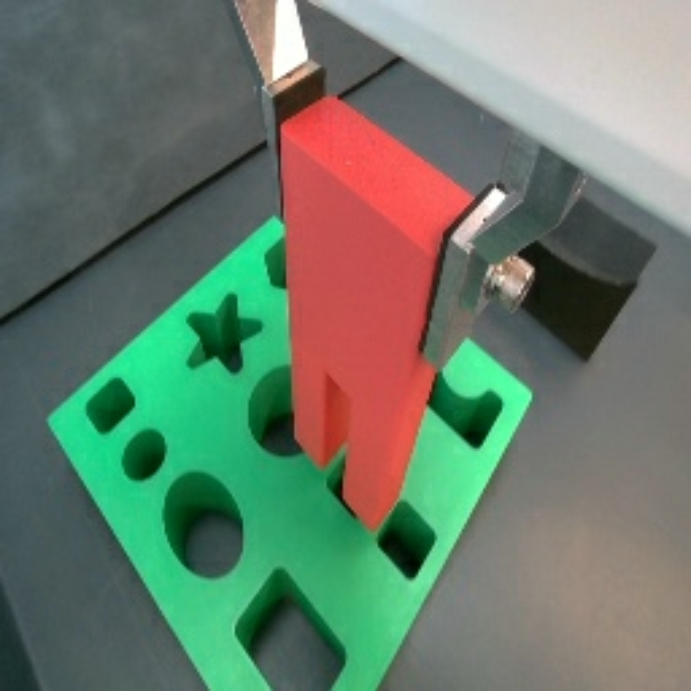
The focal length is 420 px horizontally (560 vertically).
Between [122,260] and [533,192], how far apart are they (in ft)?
1.314

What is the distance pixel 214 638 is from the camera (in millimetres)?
216

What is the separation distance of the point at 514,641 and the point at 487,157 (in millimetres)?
386

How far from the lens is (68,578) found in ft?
0.895

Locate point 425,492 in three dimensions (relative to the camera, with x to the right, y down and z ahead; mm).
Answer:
(53, 65, 255)

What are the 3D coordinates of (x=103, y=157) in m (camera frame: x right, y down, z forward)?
(-0.220, -0.135, 0.395)

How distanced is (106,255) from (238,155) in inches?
6.25

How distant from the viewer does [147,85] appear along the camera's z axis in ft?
1.348

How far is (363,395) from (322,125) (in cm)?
7.6

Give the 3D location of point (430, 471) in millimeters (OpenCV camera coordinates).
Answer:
(57, 57, 261)

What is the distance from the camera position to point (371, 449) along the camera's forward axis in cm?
18.2

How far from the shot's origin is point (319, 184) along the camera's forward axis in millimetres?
130

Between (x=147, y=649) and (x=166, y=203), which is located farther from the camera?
(x=166, y=203)

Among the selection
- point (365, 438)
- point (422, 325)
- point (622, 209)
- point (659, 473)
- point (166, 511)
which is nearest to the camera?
point (422, 325)

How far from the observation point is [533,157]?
3.37 inches

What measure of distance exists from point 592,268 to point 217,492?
365 mm

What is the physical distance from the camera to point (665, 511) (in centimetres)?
30.3

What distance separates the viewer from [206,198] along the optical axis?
443 millimetres

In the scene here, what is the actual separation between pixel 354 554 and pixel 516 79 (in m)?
0.209

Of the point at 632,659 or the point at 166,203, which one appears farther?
the point at 166,203

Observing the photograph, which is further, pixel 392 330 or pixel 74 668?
pixel 74 668

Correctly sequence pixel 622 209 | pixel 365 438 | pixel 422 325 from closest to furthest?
pixel 422 325
pixel 365 438
pixel 622 209

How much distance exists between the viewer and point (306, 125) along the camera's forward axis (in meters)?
0.135
